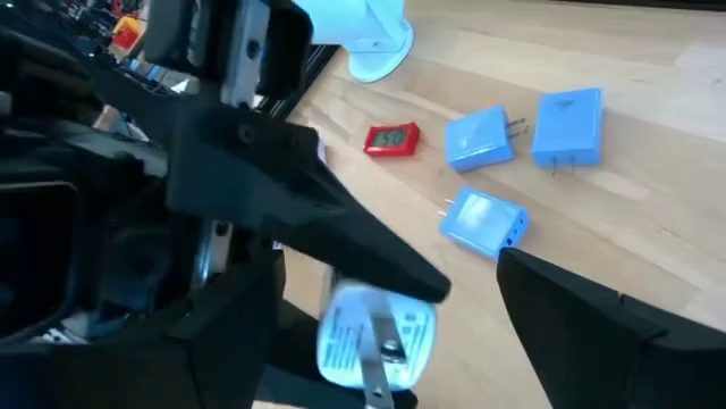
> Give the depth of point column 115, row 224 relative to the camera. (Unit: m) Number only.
0.112
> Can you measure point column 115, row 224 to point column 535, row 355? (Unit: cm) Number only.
12.4
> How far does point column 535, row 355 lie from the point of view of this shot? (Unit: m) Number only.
0.089
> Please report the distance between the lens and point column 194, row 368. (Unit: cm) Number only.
6.0
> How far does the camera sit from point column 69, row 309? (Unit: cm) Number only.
10.9
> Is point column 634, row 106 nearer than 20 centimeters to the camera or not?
no
